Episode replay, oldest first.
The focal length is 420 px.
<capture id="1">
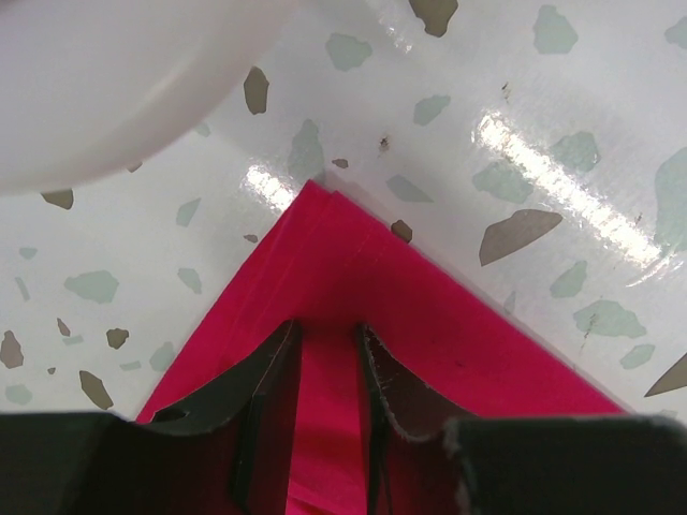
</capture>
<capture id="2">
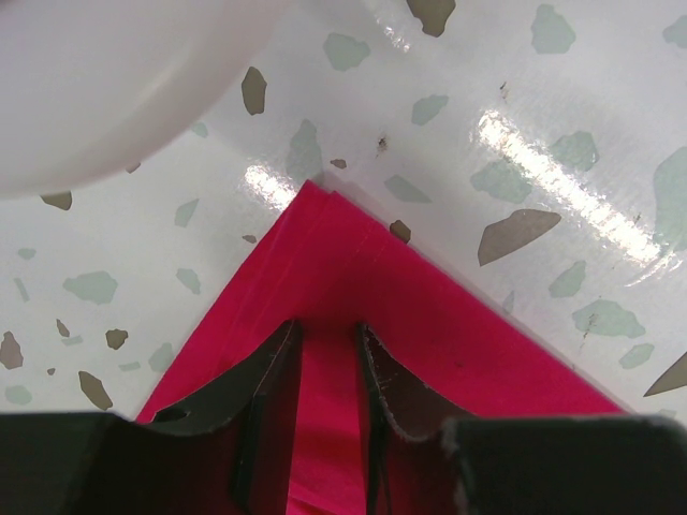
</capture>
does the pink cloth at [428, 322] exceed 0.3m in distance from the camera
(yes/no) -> No
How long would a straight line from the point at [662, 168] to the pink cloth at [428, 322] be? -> 0.082m
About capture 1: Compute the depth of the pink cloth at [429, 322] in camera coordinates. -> 0.143m
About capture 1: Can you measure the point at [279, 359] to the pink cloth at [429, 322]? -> 0.059m
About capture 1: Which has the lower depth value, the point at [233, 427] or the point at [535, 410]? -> The point at [233, 427]
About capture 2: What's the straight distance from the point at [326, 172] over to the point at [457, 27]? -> 0.056m
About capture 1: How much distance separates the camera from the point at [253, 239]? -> 0.149m
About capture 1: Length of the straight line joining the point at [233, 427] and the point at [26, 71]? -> 0.153m
